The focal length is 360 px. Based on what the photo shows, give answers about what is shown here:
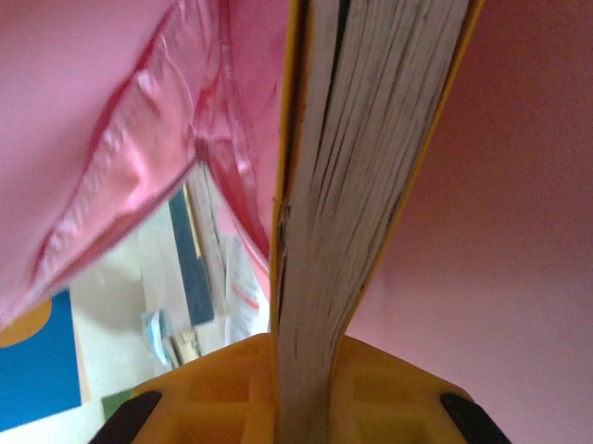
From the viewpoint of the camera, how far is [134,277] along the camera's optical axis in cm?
78.7

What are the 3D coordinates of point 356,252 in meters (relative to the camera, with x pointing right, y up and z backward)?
(0.011, -0.006, -0.063)

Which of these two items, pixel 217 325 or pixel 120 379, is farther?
pixel 120 379

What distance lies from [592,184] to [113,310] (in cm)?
82.4

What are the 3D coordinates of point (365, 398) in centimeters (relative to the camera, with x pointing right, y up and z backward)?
(1.4, -3.6, -7.2)

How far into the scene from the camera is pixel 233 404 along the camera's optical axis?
6.1 cm

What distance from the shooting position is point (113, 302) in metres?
0.759

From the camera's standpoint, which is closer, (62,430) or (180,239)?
(180,239)

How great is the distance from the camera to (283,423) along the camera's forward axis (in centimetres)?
6.6

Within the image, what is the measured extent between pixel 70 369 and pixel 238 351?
2.614 feet

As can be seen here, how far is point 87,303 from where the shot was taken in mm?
732

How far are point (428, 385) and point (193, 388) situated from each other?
43 millimetres

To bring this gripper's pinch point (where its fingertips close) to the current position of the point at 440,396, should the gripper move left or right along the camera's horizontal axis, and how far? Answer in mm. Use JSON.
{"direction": "right", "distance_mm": 24}

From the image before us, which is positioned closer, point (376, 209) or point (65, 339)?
point (376, 209)

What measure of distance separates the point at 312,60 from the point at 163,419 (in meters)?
0.058

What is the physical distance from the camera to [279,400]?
0.203 feet

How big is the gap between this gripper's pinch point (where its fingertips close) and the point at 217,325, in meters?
0.355

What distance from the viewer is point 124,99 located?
18.5 cm

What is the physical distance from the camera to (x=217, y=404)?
0.060m

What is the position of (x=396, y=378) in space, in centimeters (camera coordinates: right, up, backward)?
(2.0, -3.1, -7.0)

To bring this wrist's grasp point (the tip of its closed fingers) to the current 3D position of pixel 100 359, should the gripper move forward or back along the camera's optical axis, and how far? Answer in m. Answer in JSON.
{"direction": "forward", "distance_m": 0.638}

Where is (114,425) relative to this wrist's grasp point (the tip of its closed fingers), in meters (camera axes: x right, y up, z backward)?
(-0.029, 0.003, 0.039)

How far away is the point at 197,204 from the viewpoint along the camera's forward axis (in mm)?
434

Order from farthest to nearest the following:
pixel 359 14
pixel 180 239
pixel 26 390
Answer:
pixel 26 390 → pixel 180 239 → pixel 359 14

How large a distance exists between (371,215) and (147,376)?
2.809 ft

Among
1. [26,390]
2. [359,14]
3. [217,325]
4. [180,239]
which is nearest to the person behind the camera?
[359,14]
